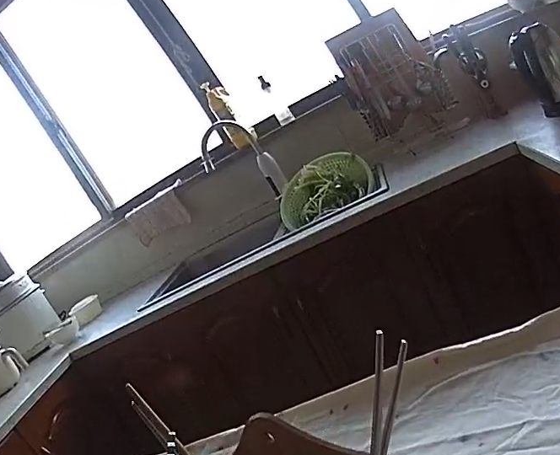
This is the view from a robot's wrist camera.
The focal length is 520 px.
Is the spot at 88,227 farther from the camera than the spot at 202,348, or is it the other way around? spot at 88,227
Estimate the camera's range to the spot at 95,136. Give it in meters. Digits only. 2.12
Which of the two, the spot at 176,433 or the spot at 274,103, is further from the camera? spot at 274,103
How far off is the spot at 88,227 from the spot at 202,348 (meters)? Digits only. 1.04
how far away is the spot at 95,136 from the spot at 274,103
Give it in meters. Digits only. 0.80
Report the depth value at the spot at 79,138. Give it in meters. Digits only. 2.13
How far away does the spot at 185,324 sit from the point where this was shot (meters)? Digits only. 1.41
